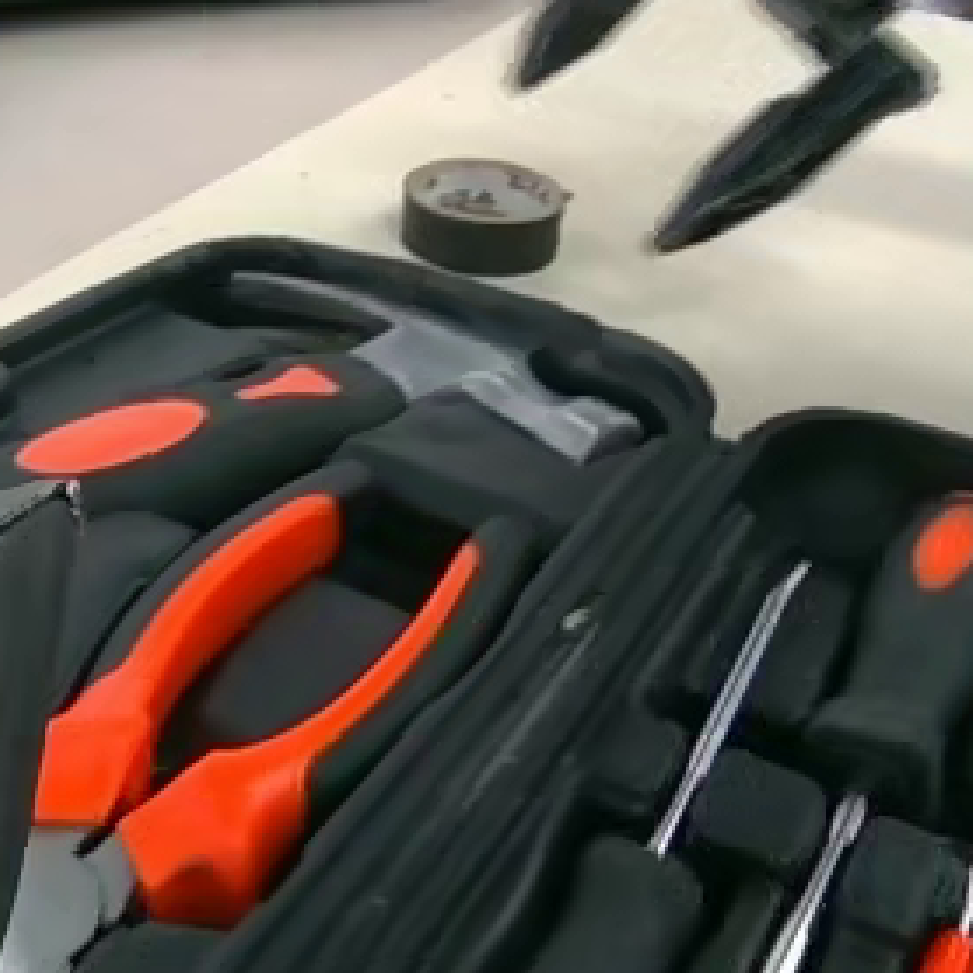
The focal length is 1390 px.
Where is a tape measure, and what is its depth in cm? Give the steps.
Location: (481, 211)
Opposite edges: (404, 217), (561, 217)
Size in pixels = 561 - 404 = 157 px
Real size ≈ 4.8 cm
Depth = focal length · real size / size in pixels = 1390 · 4.8 / 157 = 42.5 cm
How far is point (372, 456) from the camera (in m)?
0.28
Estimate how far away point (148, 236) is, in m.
0.42
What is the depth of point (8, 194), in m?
0.44
